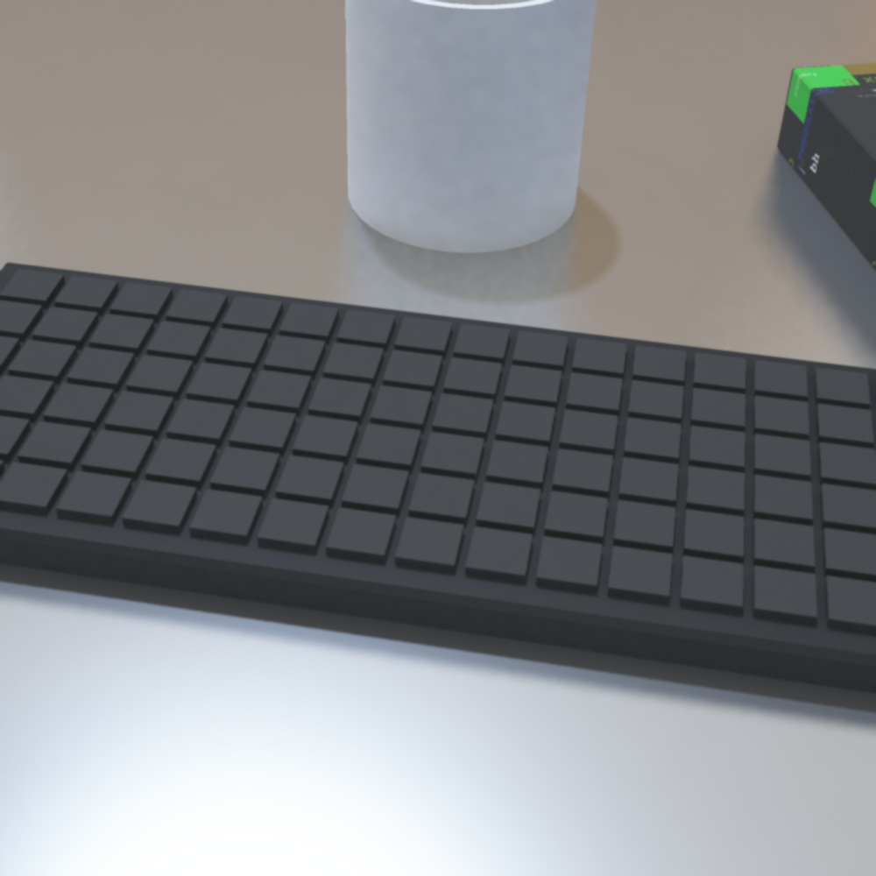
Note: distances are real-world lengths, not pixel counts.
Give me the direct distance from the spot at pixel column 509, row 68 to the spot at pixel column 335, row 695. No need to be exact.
9 inches
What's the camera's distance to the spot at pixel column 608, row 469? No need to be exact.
16 inches
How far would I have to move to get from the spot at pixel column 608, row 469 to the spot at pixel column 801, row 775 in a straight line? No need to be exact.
4 inches
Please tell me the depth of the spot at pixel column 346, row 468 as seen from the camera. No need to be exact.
16 inches
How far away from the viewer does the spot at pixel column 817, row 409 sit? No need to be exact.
17 inches
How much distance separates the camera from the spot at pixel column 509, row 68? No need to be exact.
19 inches
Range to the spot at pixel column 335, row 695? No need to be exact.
14 inches
